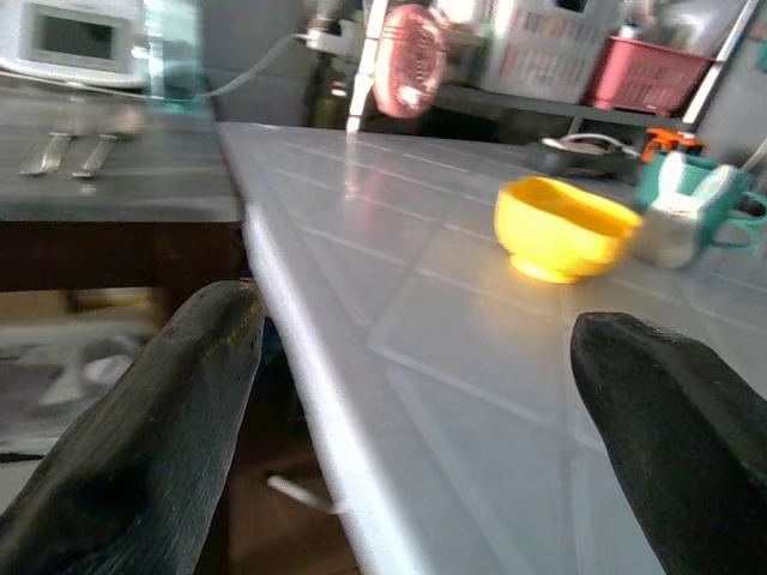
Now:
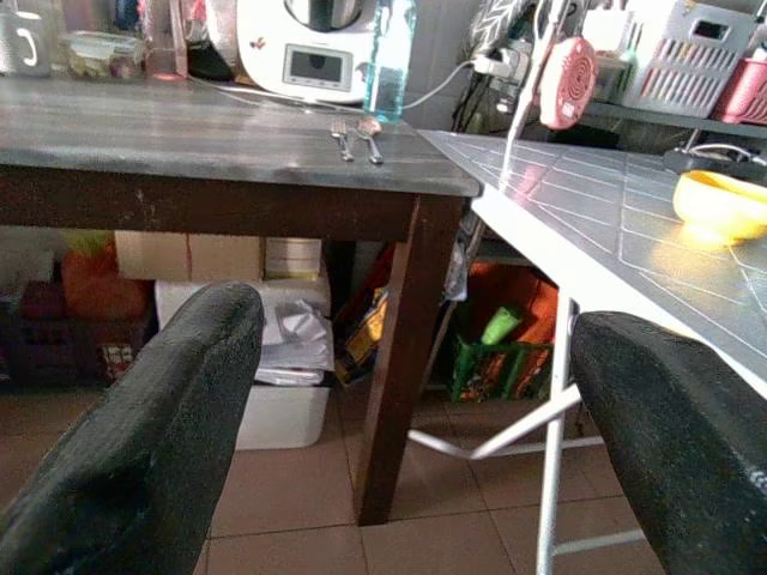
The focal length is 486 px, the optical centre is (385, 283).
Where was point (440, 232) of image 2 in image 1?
[202, 271]
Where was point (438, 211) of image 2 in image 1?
[192, 242]
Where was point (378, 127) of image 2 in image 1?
[133, 122]
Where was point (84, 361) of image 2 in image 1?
out of view
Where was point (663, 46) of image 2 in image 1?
[518, 18]
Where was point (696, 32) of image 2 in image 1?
[554, 3]
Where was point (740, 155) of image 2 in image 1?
[611, 145]
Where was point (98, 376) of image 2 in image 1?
out of view
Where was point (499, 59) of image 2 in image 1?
[338, 33]
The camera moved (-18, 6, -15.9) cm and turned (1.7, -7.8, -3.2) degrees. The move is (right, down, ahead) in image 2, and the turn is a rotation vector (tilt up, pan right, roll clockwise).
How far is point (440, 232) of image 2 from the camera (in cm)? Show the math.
Match in image 1: (202, 271)
Lens distortion: small
With the camera's turn undone = (202, 271) rotated by (-1.7, 7.8, 3.2) degrees = (275, 278)
Shift in x = 275 - 440 = -165 px
Pixels from centre = 275 - 385 = -110 px
Depth = (focal length * move right - pixels from centre * move ahead) / shift = (486 * (-18) - (-110) * (-15.9)) / (-165) = (-8748 - 1749) / (-165) = -10497 / (-165) = 63.6 cm
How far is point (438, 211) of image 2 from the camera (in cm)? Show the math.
Match in image 1: (192, 242)
Lens distortion: small
With the camera's turn undone = (192, 242) rotated by (-1.7, 7.8, 3.2) degrees = (267, 250)
Shift in x = 267 - 438 = -171 px
Pixels from centre = 267 - 385 = -118 px
Depth = (focal length * move right - pixels from centre * move ahead) / shift = (486 * (-18) - (-118) * (-15.9)) / (-171) = (-8748 - 1876.2) / (-171) = -10624.2 / (-171) = 62.1 cm
